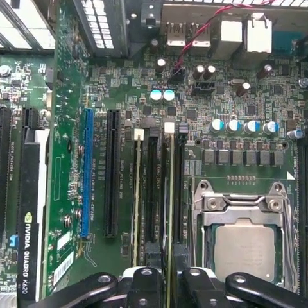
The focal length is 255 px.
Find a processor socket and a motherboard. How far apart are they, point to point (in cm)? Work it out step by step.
Processor socket: pixel (244, 244), depth ≈ 18.0 cm
Motherboard: pixel (234, 96), depth ≈ 19.4 cm
Offset in the image plane ≈ 10.8 cm
Depth offset = 19.4 − 18.0 = 1.4 cm
Distance = √(offset in the image plane² + depth offset²) = √(10.8² + 1.4²) = 10.9 cm
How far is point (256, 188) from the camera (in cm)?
18.9
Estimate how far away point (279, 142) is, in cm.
19.3
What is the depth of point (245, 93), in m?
0.194
